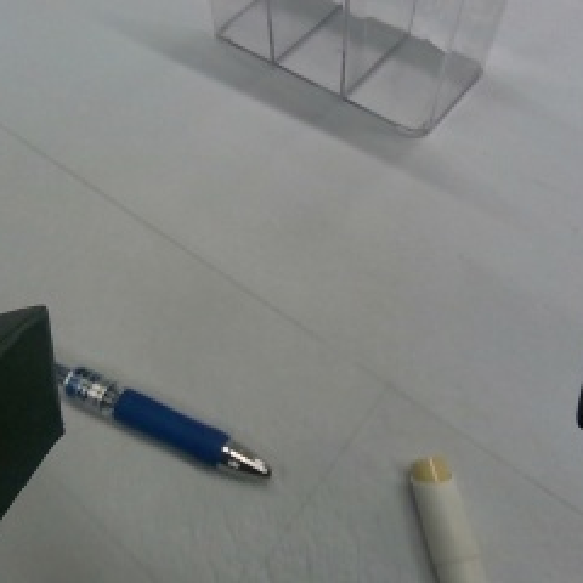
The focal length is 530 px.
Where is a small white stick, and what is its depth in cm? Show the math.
Position in the image: (445, 521)
Edge pixels: (420, 529), (467, 516)
Size in pixels = sqrt((467 - 420)^2 + (529 - 516)^2) = 49 px
Physical size ≈ 1.4 cm
Distance from the camera = focal length * physical size / size in pixels = 530 * 1.4 / 49 = 15.1 cm
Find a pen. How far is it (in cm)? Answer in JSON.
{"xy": [144, 421], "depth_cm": 17.2}
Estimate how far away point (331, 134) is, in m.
0.238
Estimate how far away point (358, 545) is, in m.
0.158
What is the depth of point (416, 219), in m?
0.213
